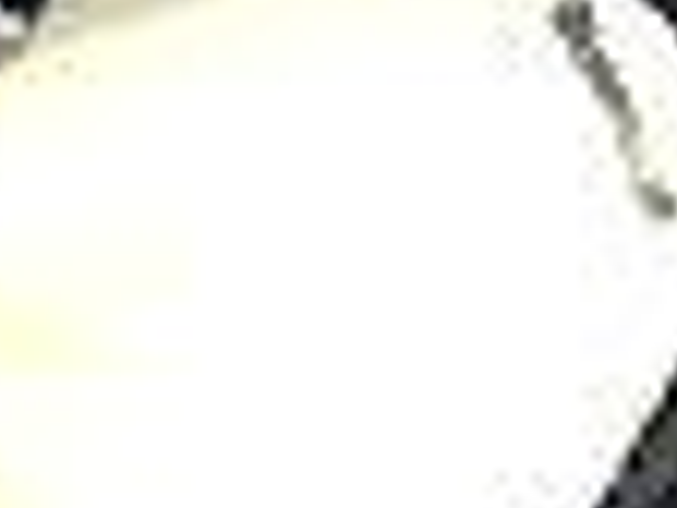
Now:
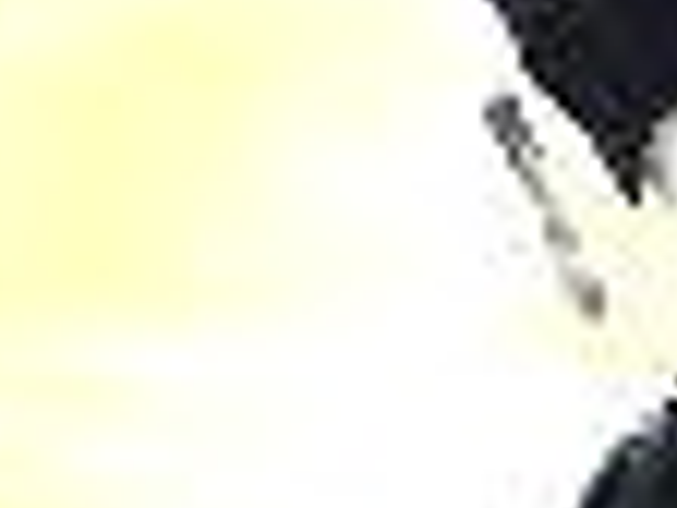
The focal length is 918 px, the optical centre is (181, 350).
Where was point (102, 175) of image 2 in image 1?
[406, 302]
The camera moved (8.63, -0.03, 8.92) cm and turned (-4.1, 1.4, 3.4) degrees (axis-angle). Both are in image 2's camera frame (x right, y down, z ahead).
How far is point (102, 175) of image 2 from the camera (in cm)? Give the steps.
In image 1: (406, 302)
Lens distortion: small
Corrected for the turn = (406, 302) rotated by (4.1, -1.4, -3.4) degrees = (379, 224)
Shift in x = 379 - 102 = 277 px
Pixels from centre = 379 - 181 = 198 px
Depth = (focal length · move right - pixels from centre · move ahead) / shift = (918 · 8.63 - 198 · 8.92) / 277 = (7922.34 - 1766.16) / 277 = 6156.18 / 277 = 22.2 cm
